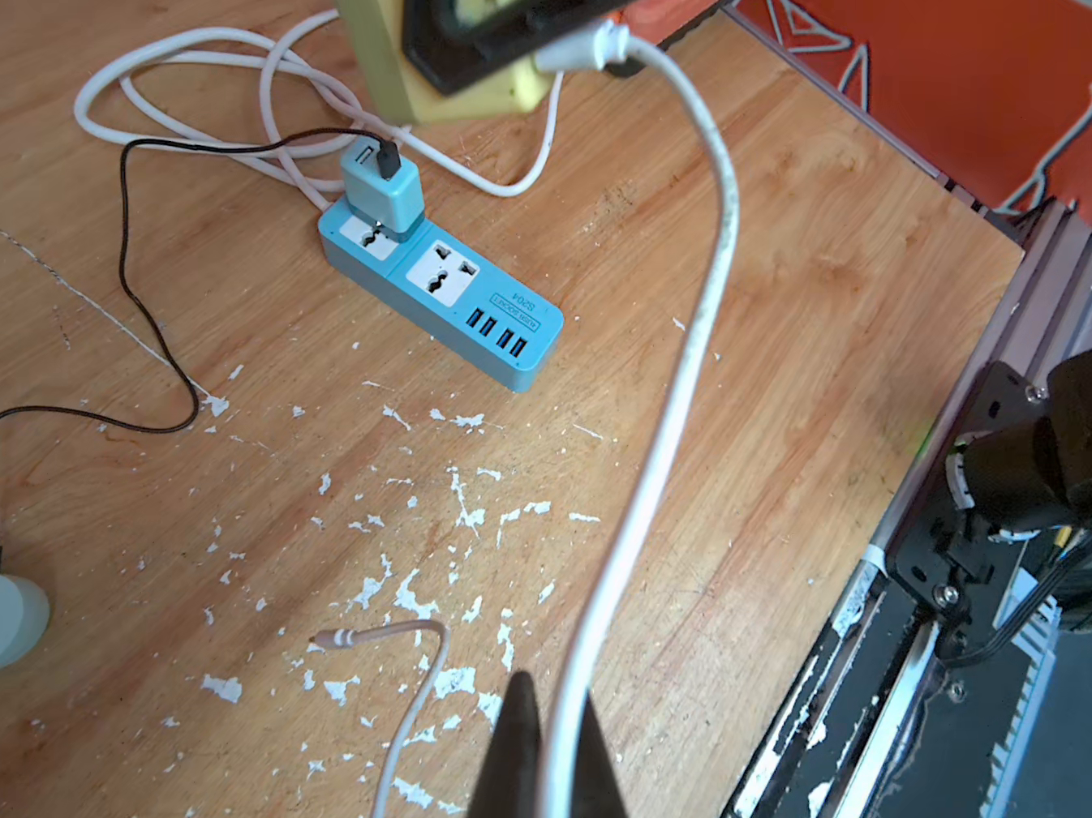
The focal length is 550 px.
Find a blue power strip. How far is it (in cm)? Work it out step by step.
Location: (451, 292)
Opposite edges: (330, 208), (547, 357)
Size in the image = √((547 - 330)² + (357 - 208)²) = 263 px
Real size ≈ 15.9 cm
Depth = focal length · real size / size in the image = 550 · 15.9 / 263 = 33.3 cm
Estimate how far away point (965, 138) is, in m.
0.53
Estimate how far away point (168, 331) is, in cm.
32.6
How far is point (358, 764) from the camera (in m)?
0.27
